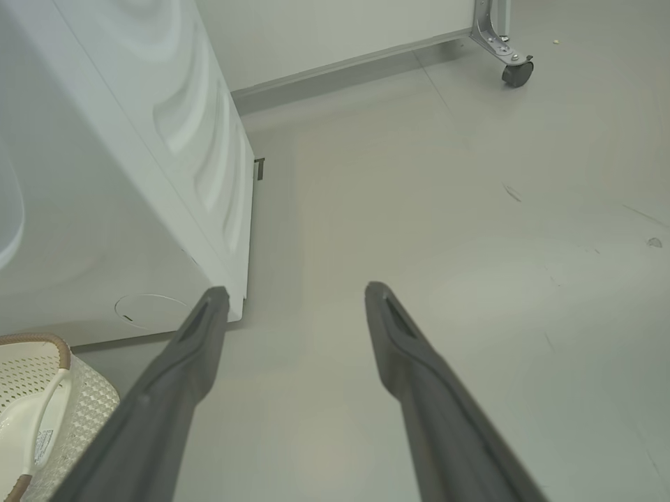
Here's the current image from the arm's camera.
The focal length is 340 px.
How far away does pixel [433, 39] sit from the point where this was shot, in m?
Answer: 0.851 metres.
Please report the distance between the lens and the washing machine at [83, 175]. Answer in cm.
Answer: 27.6 centimetres.
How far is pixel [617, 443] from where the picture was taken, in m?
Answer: 0.377 metres.
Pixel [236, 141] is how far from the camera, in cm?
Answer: 64.2 centimetres.
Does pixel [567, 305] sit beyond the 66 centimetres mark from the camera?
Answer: No.
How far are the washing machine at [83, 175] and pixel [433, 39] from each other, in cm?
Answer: 85.3 centimetres.
